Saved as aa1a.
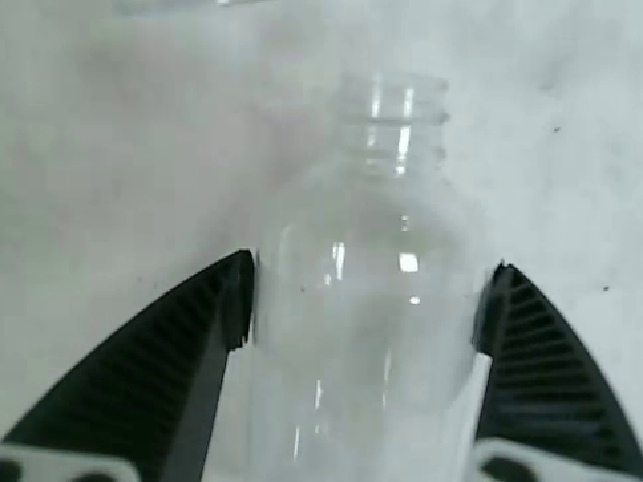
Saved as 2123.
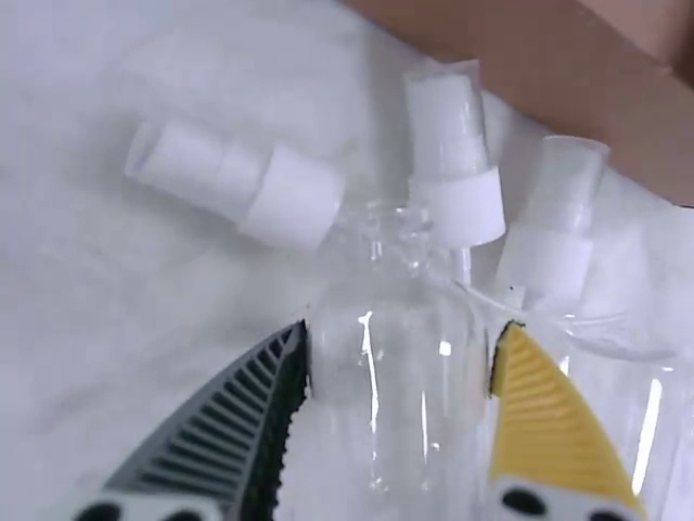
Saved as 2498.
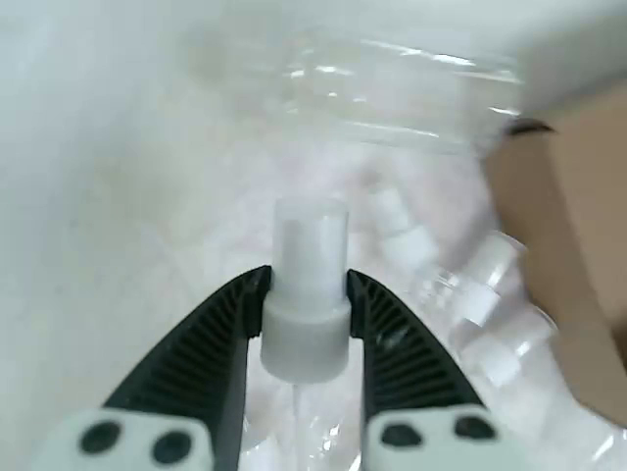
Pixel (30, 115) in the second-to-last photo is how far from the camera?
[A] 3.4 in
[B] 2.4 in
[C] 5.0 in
C
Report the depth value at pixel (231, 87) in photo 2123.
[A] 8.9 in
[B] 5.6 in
B
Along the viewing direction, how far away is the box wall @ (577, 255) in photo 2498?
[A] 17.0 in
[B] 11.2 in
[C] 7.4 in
C
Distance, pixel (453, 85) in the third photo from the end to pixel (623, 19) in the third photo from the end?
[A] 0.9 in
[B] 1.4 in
B
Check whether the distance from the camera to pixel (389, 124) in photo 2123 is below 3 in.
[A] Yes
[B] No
B
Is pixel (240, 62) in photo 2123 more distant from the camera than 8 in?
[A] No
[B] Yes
A
